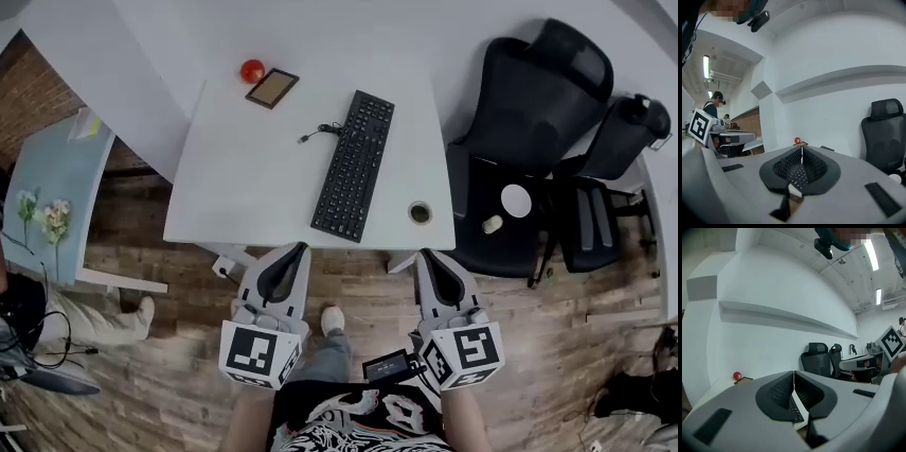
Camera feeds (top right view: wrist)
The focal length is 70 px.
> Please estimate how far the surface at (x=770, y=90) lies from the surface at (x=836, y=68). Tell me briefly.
Estimated: 862 mm.
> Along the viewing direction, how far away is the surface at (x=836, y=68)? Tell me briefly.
Close to 485 mm.
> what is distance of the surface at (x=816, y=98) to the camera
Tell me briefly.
That's 752 mm.
